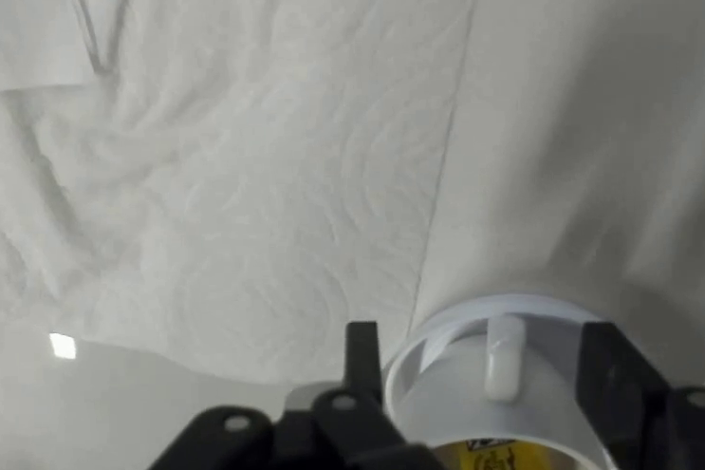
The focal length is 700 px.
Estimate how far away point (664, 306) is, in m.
0.208
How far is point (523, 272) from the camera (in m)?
0.205
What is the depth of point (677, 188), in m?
0.181
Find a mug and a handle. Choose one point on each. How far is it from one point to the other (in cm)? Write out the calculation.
Mug: at (490, 417), depth ≈ 17.8 cm
Handle: at (503, 359), depth ≈ 17.9 cm
Gap across the image ≈ 1.5 cm
Depth gap = 17.9 − 17.8 = 0.1 cm
Straight-line distance = √(gap across the image² + depth gap²) = √(1.5² + 0.1²) = 1.5 cm
